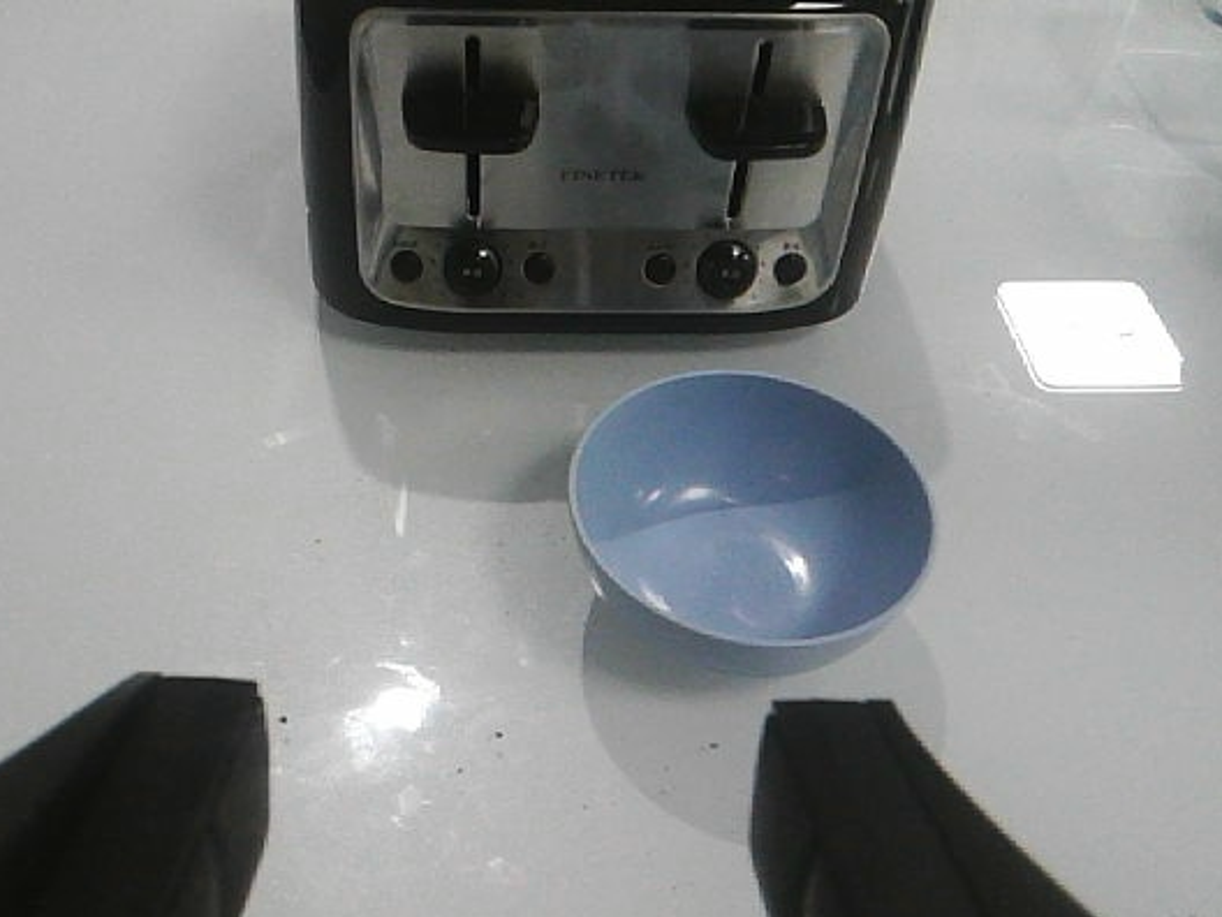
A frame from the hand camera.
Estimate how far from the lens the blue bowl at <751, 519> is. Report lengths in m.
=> Around 0.474m.
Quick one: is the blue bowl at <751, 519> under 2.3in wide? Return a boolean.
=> false
